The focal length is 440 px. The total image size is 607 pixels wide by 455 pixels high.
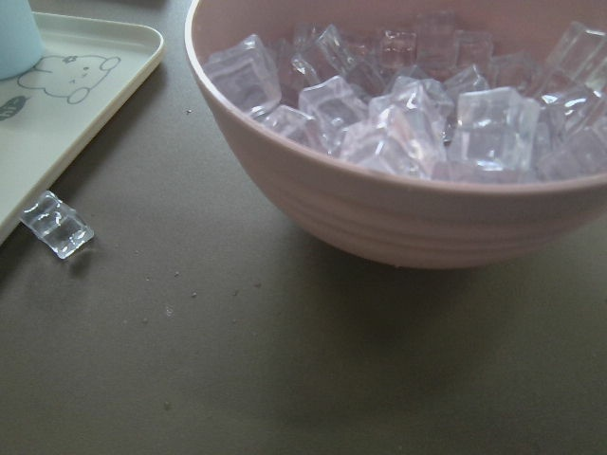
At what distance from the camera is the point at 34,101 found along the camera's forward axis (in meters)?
0.298

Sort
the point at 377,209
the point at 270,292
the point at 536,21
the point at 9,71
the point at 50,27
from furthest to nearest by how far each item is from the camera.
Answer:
the point at 50,27 > the point at 9,71 > the point at 536,21 > the point at 270,292 > the point at 377,209

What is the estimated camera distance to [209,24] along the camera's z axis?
0.606 ft

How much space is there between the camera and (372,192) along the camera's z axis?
121mm

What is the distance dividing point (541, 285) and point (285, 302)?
119mm

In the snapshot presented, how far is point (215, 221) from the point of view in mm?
234

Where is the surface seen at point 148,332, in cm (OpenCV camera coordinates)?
(-6.9, 4.5, 19.5)

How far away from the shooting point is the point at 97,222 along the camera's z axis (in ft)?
0.772

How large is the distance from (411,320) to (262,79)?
12.3 cm

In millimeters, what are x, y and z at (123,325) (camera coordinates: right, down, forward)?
(-80, 43, 197)

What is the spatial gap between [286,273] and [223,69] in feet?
0.314

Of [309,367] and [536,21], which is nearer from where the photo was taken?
[309,367]

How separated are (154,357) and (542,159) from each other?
0.566 feet

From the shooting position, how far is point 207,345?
0.624 feet

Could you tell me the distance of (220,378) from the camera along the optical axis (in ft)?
0.594

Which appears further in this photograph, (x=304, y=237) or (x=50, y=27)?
(x=50, y=27)

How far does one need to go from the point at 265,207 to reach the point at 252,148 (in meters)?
0.101

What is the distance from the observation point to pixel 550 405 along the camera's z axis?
0.172 meters

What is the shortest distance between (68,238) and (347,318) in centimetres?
14.7

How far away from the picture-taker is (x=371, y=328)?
19.4 cm

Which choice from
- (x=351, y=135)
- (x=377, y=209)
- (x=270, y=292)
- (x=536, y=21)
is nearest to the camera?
(x=377, y=209)

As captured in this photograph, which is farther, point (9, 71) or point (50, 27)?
point (50, 27)

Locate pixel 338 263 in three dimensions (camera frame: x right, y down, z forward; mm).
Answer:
(17, 17, 215)
